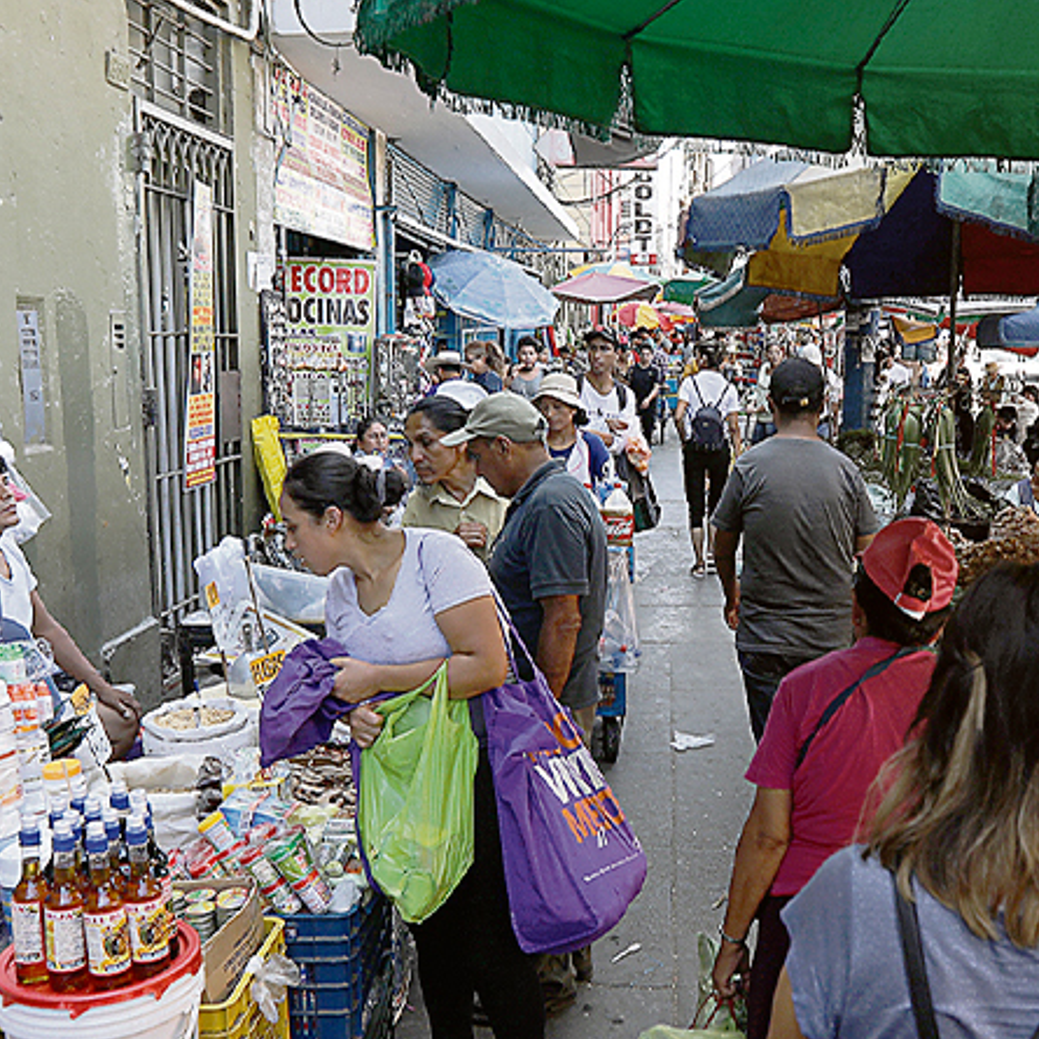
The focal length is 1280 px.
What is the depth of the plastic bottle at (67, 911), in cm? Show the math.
Edge pixels: (60, 833), (67, 992)
Physical size ≈ 32.6 cm
Size in pixels = √((67 − 60)² + (992 − 833)²) = 159 px
Distance = focal length × physical size ÷ size in pixels = 1280 × 32.6 ÷ 159 = 262.4 cm
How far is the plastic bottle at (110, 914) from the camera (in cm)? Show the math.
Edge pixels: (97, 822), (113, 986)
Physical size ≈ 33.9 cm
Size in pixels = √((113 − 97)² + (986 − 822)²) = 165 px
Distance = focal length × physical size ÷ size in pixels = 1280 × 33.9 ÷ 165 = 263.0 cm
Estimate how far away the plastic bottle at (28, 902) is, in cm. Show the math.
Edge pixels: (24, 820), (30, 985)
Physical size ≈ 34.4 cm
Size in pixels = √((30 − 24)² + (985 − 820)²) = 165 px
Distance = focal length × physical size ÷ size in pixels = 1280 × 34.4 ÷ 165 = 266.9 cm
